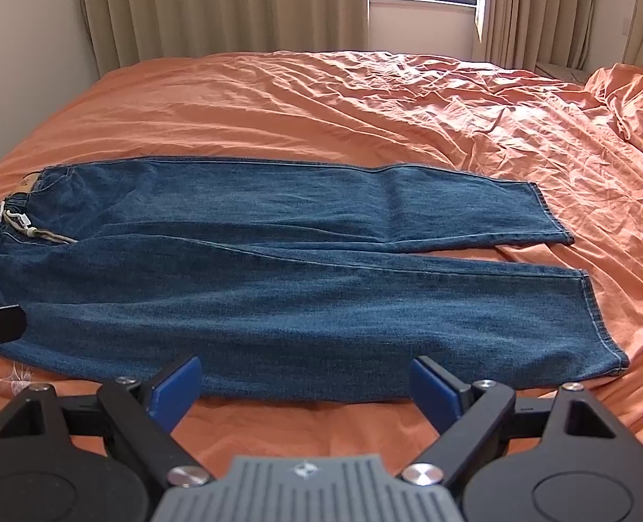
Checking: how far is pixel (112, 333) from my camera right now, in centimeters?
approximately 36.9 centimeters
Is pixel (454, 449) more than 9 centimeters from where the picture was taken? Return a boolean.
false
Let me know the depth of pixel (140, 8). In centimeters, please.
approximately 150.7 centimeters
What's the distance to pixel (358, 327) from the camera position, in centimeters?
approximately 36.6 centimeters
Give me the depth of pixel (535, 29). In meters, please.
approximately 1.495 meters
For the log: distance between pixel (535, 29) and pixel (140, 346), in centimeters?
approximately 207.2 centimeters
